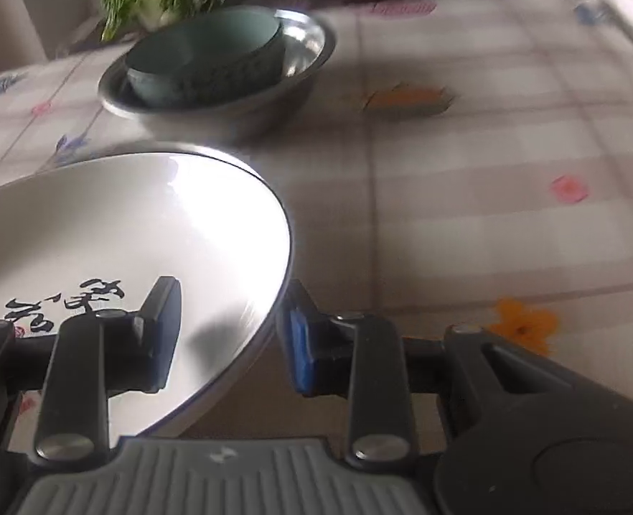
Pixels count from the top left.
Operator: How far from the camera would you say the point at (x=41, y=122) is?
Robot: 16.4 inches
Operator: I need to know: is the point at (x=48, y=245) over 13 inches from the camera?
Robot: no
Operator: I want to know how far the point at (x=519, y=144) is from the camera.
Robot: 11.9 inches
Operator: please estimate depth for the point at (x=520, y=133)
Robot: 12.2 inches
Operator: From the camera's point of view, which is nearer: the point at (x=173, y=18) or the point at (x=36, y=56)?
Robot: the point at (x=173, y=18)
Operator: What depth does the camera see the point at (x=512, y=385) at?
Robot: 3.3 inches
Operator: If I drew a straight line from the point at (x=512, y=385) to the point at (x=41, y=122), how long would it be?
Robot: 17.8 inches
